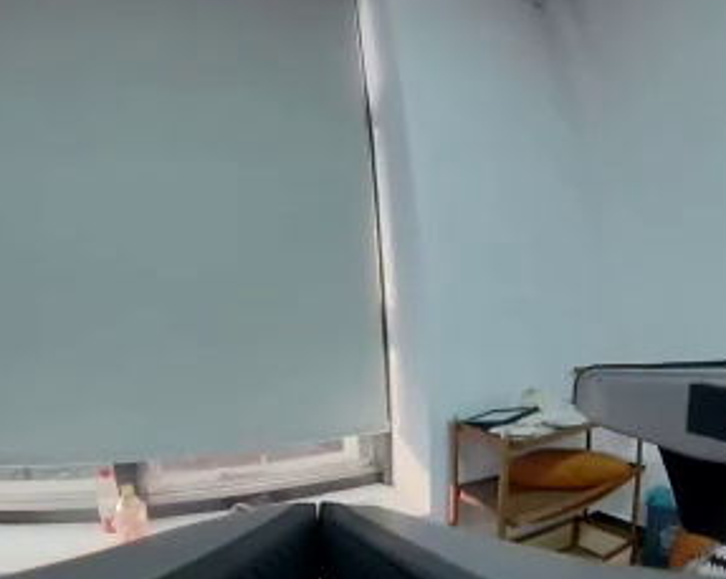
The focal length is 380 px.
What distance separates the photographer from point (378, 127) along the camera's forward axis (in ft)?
5.094

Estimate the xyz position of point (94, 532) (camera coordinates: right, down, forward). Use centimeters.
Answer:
(-90.4, 83.1, 97.6)

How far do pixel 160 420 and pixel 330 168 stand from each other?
1.128 metres

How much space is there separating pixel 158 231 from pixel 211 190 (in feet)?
0.778

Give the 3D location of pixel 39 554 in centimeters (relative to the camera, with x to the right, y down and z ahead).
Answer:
(-98.0, 81.5, 77.6)

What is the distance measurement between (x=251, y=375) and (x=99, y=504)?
2.243 ft

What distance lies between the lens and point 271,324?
1.313m

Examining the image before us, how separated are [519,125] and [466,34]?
498 mm

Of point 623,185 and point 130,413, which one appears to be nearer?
point 130,413

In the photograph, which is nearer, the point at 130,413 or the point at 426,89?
the point at 130,413

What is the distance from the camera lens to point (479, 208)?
1465 millimetres

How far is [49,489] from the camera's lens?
1030 mm

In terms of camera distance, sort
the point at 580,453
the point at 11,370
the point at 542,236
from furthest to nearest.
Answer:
the point at 542,236, the point at 580,453, the point at 11,370

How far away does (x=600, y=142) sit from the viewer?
179.2 cm

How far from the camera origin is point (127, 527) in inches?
33.67

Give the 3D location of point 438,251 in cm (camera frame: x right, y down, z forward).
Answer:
(26.9, -13.5, 135.0)

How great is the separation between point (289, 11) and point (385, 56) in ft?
1.668

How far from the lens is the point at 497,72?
1652 millimetres

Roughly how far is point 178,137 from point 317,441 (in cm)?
122.6

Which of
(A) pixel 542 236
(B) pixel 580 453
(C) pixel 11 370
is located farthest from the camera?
(A) pixel 542 236

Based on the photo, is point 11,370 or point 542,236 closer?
point 11,370

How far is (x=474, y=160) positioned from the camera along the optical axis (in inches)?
58.67

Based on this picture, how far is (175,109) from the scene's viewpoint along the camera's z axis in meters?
1.252
